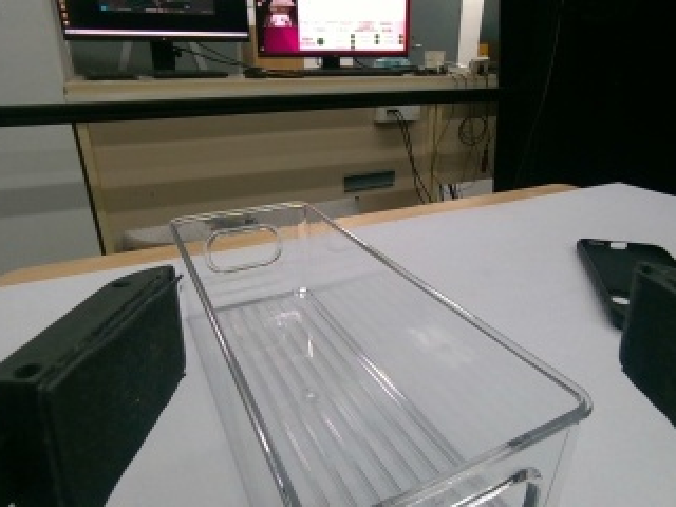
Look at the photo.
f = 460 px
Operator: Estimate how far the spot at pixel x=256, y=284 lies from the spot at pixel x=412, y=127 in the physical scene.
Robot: 143 cm
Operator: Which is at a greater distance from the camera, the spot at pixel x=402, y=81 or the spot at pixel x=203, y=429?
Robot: the spot at pixel x=402, y=81
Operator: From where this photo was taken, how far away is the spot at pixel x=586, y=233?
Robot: 49 cm
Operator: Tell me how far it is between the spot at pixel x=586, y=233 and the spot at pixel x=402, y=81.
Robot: 123 cm
